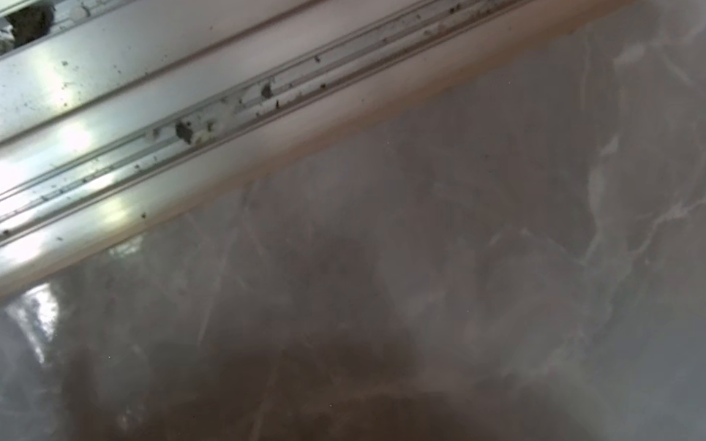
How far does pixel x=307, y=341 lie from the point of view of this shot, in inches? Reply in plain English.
Approximately 4.4 inches.
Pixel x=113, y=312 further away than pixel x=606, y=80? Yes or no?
no
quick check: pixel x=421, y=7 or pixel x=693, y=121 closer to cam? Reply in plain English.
That's pixel x=421, y=7.
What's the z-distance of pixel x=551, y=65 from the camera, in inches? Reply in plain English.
Pixel x=551, y=65 sits about 4.5 inches away.
